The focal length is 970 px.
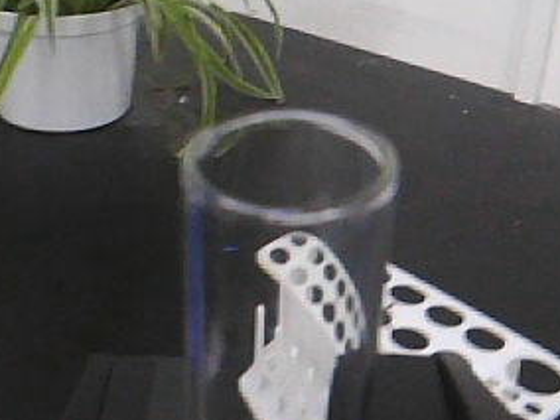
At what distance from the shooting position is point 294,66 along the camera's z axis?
116.9cm

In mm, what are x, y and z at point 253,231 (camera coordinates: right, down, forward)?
(-3, 2, 95)

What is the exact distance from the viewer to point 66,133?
0.971m

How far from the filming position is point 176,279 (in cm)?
76.0

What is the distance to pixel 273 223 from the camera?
9.4cm

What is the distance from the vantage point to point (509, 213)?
885 mm

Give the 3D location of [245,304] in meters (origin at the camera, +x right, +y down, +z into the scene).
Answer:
(-0.003, 0.009, 0.098)

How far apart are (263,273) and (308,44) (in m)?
1.163

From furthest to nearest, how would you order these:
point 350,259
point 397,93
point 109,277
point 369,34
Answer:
point 369,34, point 397,93, point 109,277, point 350,259

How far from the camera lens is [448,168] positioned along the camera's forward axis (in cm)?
95.5

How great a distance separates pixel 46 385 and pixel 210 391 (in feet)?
1.896

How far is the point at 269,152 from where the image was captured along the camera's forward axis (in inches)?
4.02

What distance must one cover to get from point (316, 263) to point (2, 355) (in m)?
0.617

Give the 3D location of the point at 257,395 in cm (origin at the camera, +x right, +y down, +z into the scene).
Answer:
(-0.2, 1.9, 10.1)

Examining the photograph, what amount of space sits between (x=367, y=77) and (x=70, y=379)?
0.613 m

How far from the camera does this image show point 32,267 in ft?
2.517

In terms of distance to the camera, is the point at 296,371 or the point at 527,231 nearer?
the point at 296,371

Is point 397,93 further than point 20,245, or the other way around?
point 397,93

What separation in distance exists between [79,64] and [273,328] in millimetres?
866

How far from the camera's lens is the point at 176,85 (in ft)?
3.568

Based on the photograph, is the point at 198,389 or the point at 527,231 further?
the point at 527,231

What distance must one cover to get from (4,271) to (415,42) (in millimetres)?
622

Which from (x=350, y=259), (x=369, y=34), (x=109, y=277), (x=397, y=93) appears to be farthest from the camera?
(x=369, y=34)
